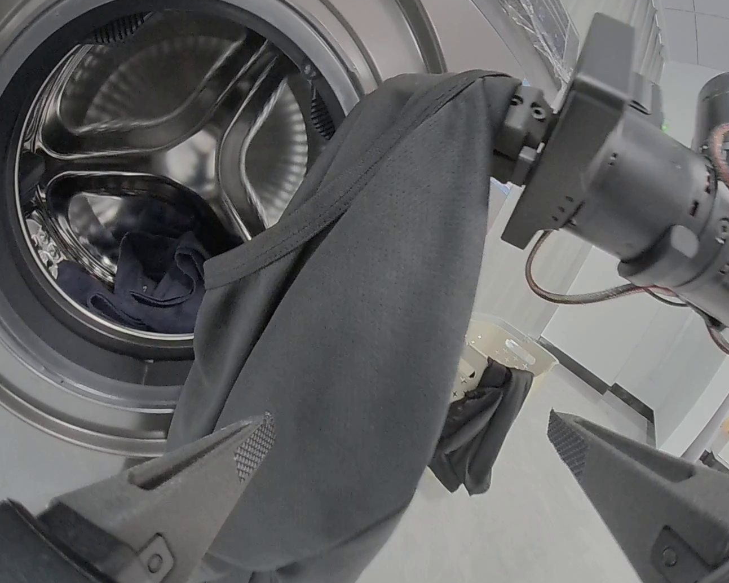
**Question:** How far is the dark grey garment located at (349, 290) from me, looking through this camera?
a: 11 cm
b: 7 cm
**Answer:** a

**Question:** From the camera, how far is the drum located at (147, 144)?
a: 23 cm
b: 15 cm
c: 33 cm
**Answer:** c

**Question:** Which lies at a shorter distance from the camera: pixel (232, 307) or pixel (509, 60)?
a: pixel (509, 60)
b: pixel (232, 307)
**Answer:** b

**Question:** how about pixel (201, 328), is it farther than 10 cm from the camera
a: No
b: Yes
**Answer:** b

**Question:** Distance, the dark grey garment located at (349, 290) to the drum located at (147, 144)?
a: 43 cm
b: 20 cm
c: 90 cm
d: 191 cm
**Answer:** a

**Question:** What's the depth to pixel (315, 211)?
a: 12 cm
b: 25 cm
**Answer:** a

